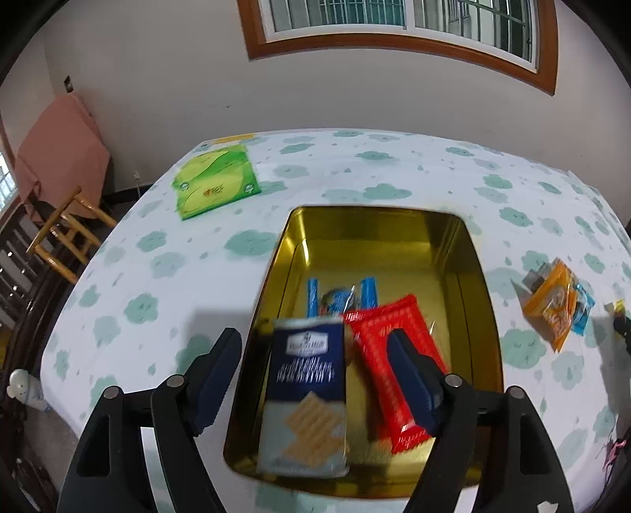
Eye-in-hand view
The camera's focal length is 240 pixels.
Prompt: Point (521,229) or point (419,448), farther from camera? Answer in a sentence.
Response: Of point (521,229) and point (419,448), the more distant from the viewpoint is point (521,229).

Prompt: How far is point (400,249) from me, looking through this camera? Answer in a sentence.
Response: Point (400,249) lies at roughly 25.1 centimeters from the camera.

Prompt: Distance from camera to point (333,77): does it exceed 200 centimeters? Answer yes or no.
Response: No

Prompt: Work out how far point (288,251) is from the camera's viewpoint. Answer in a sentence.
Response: The estimated depth of point (288,251) from the camera is 22.8 centimeters.

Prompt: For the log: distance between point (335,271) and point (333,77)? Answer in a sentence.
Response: Point (335,271) and point (333,77) are 106.4 centimeters apart.

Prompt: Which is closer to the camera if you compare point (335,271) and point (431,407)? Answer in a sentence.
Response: Of the two, point (335,271) and point (431,407), the one nearest the camera is point (431,407).

